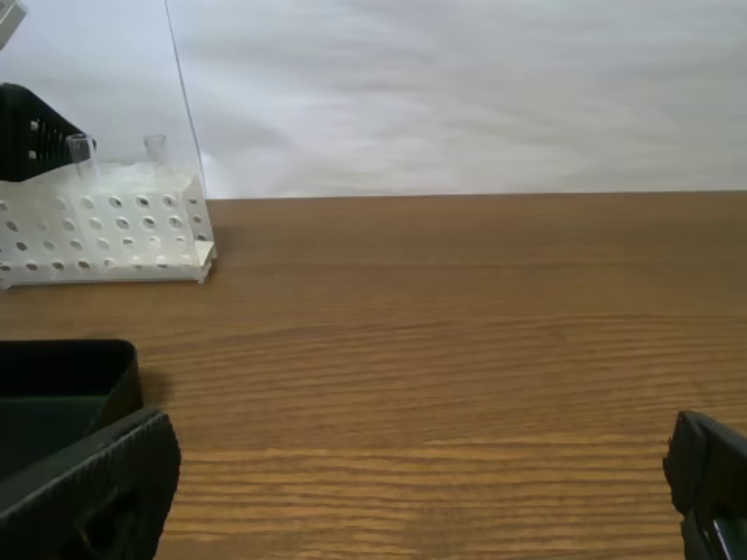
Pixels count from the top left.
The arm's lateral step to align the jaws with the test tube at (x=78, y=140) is 11.1 inches left.
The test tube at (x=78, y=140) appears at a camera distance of 16.0 inches.
